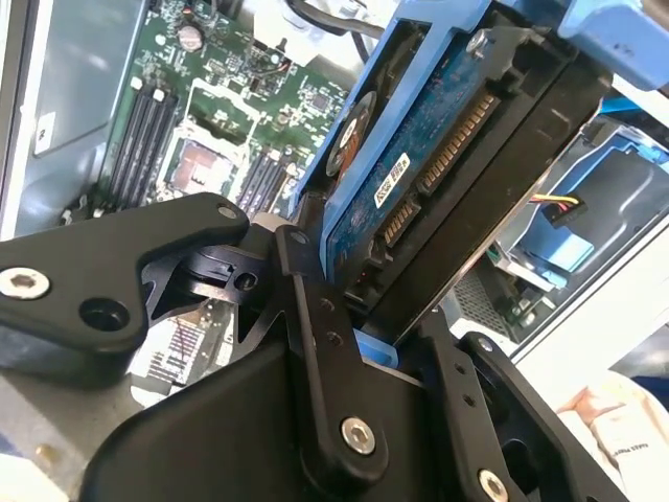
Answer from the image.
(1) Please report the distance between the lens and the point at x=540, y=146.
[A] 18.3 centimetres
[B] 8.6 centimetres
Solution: B
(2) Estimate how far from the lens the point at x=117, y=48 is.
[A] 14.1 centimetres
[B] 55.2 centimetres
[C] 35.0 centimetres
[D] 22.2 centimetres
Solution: C
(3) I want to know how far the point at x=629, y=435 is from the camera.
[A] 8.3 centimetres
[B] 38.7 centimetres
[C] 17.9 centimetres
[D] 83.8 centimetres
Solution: D
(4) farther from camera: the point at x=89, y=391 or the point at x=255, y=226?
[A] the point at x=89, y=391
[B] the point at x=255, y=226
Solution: B
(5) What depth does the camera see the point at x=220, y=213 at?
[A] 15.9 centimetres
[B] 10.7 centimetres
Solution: B
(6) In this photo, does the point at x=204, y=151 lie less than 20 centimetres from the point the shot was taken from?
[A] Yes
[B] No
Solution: B
